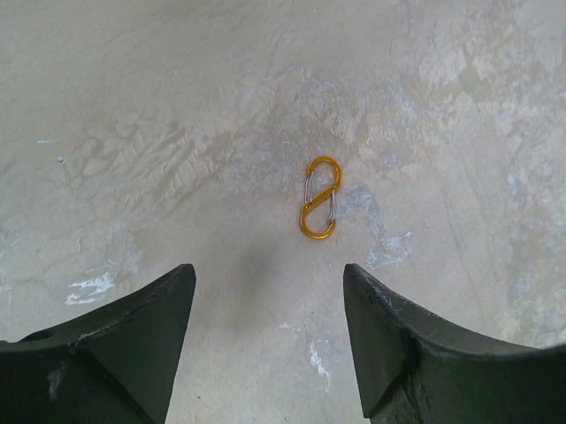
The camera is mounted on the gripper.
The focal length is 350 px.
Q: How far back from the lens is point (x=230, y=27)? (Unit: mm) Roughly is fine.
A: 215 millimetres
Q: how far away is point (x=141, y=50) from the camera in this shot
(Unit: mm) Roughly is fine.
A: 201 millimetres
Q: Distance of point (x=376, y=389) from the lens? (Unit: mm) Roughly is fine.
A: 95 millimetres
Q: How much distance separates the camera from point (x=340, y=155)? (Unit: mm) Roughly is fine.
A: 222 millimetres
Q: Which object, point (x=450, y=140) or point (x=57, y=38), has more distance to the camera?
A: Point (x=450, y=140)
